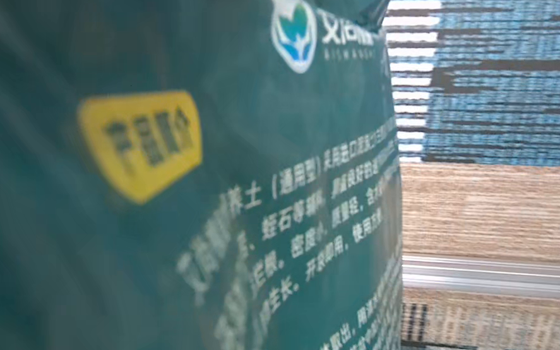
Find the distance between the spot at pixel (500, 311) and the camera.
In this image, the depth of the spot at pixel (500, 311) is roughly 21.5 in.

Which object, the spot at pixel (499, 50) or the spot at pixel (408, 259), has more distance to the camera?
Looking at the spot at pixel (499, 50) and the spot at pixel (408, 259), the one further back is the spot at pixel (408, 259).

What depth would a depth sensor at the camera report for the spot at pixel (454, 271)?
Seen from the camera, the spot at pixel (454, 271) lies at a depth of 20.1 in.

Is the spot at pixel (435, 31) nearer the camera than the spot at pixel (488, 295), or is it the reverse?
Between the spot at pixel (435, 31) and the spot at pixel (488, 295), the one closer to the camera is the spot at pixel (435, 31).

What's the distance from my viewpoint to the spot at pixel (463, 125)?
The z-distance from the camera to the spot at pixel (463, 125) is 18.5 in.

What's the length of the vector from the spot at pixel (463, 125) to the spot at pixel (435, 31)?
Measured in 3D, the distance from the spot at pixel (463, 125) to the spot at pixel (435, 31) is 3.9 in.

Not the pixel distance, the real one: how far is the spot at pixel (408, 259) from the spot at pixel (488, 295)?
The segment joining the spot at pixel (408, 259) and the spot at pixel (488, 295) has a length of 4.9 in.

